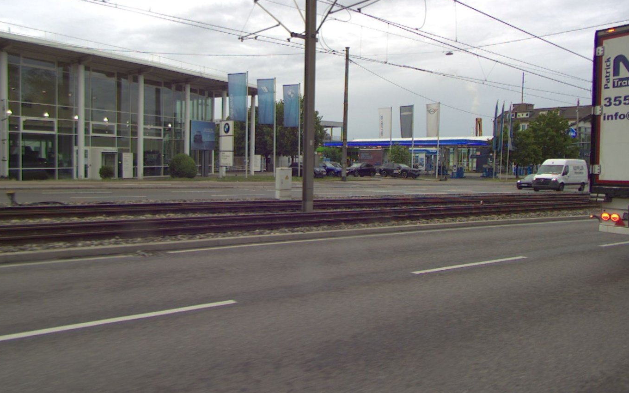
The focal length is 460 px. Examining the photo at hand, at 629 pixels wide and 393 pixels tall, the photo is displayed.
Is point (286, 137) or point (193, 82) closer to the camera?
point (193, 82)

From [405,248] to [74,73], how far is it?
30.8 metres

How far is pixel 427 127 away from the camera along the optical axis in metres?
51.5

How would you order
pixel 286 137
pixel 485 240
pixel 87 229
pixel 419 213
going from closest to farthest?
pixel 87 229 → pixel 485 240 → pixel 419 213 → pixel 286 137

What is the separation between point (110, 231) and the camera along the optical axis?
944cm

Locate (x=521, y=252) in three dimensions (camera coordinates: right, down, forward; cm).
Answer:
(382, 100, 899)

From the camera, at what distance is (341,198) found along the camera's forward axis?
756 inches

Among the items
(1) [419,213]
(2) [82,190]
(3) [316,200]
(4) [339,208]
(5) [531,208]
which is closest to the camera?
(1) [419,213]

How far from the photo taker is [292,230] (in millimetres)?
10183

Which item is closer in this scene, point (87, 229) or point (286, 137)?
point (87, 229)

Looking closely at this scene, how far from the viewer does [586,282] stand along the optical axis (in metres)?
6.70

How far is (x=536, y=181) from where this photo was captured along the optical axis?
38330 millimetres

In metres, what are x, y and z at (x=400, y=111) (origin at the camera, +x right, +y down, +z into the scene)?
(9.91, -9.59, 53.66)

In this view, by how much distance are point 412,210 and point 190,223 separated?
8.20 metres

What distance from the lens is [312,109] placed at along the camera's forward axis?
14369 millimetres

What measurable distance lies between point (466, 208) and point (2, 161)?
25.2m

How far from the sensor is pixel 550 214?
646 inches

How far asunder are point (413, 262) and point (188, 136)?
119 feet

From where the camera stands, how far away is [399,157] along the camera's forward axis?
2181 inches

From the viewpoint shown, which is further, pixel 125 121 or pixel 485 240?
pixel 125 121

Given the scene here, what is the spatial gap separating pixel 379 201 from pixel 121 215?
1030cm

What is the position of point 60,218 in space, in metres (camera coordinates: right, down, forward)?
(-6.21, 0.53, 10.64)

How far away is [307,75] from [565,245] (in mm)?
8329
